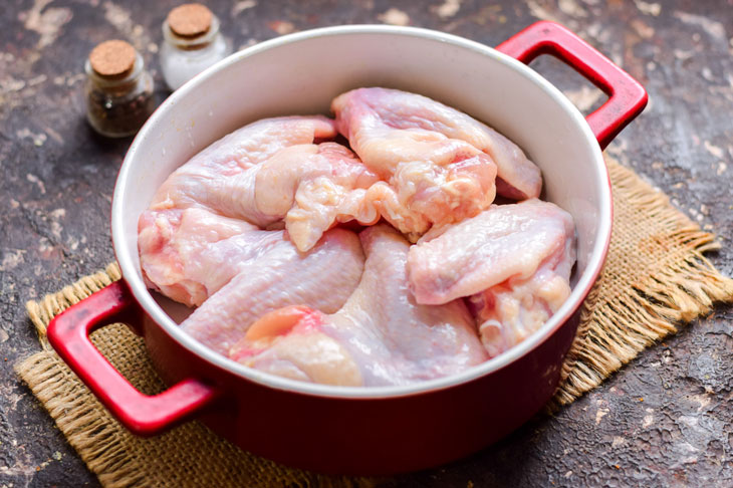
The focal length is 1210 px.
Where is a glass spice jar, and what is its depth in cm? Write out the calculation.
Position in the image: (117, 89)
Edges: (112, 40), (121, 137)
Size in the image = sqrt((121 - 112)**2 + (137 - 40)**2) = 97 px
Real size ~ 5.3 cm
Distance from the camera = focal length * real size / size in the image = 1210 * 5.3 / 97 = 66.1 cm
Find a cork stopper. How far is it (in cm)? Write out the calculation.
Position in the image: (112, 59)
Edges: (89, 62), (135, 56)
Size in the image = sqrt((135 - 89)**2 + (62 - 56)**2) = 46 px
Real size ~ 2.5 cm
Distance from the camera = focal length * real size / size in the image = 1210 * 2.5 / 46 = 65.8 cm
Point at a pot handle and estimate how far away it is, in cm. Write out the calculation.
Position in the image: (111, 379)
Edges: (69, 308), (174, 423)
Size in the image = sqrt((174 - 69)**2 + (423 - 308)**2) = 156 px
Real size ~ 6.1 cm
Distance from the camera = focal length * real size / size in the image = 1210 * 6.1 / 156 = 47.3 cm
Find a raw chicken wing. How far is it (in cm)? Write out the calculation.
Position in the image: (367, 329)
Edges: (230, 351), (471, 317)
Size in the image = sqrt((471 - 230)**2 + (351 - 317)**2) = 243 px
Real size ~ 10.0 cm
Distance from the camera = focal length * real size / size in the image = 1210 * 10.0 / 243 = 49.8 cm
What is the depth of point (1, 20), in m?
0.732
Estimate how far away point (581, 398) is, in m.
0.564
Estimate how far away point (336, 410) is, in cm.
46.5
